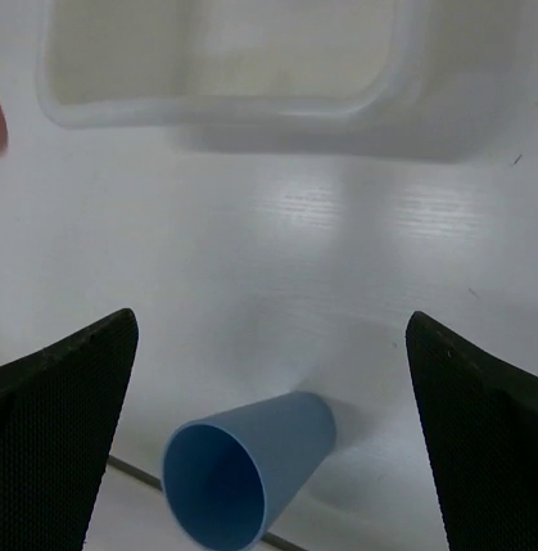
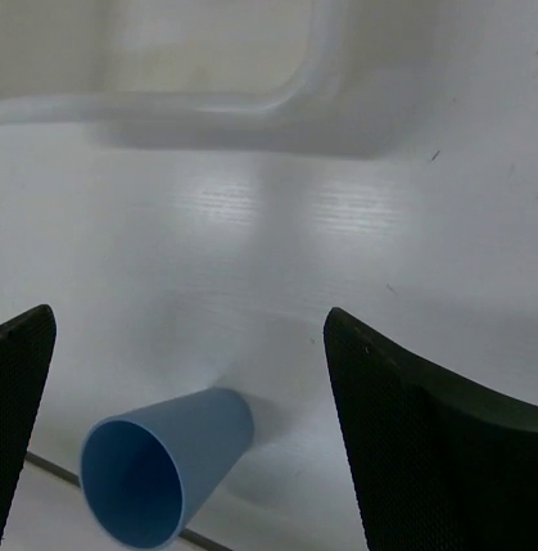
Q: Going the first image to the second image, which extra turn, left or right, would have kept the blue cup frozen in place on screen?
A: Left.
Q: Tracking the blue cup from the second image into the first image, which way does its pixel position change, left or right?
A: Right.
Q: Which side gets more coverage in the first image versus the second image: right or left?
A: Left.
